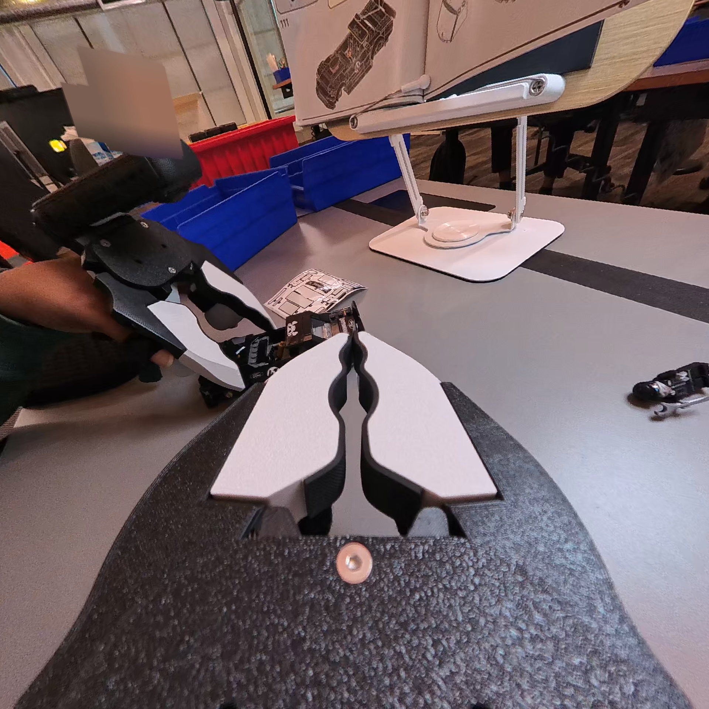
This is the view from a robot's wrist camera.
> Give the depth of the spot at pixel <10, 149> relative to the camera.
I'd say 2.03 m.
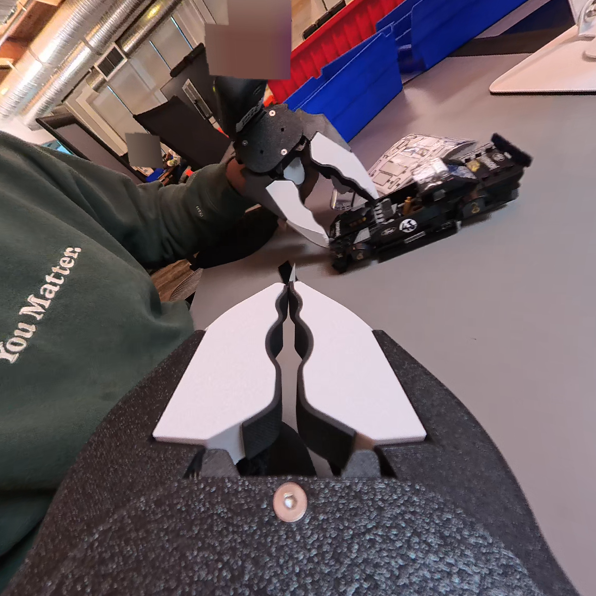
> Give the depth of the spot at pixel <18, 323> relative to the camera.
I'd say 0.23 m.
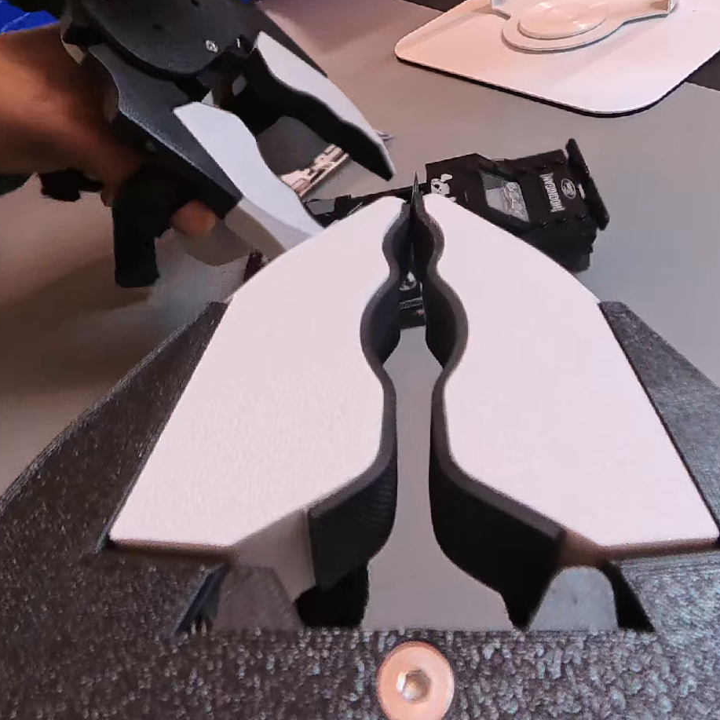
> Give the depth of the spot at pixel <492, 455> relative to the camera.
I'd say 0.07 m.
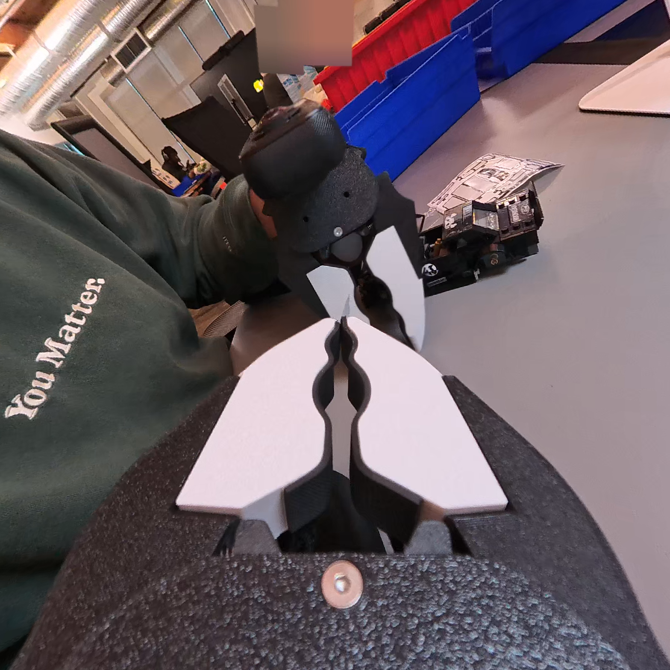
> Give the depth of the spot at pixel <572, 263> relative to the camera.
I'd say 0.24 m.
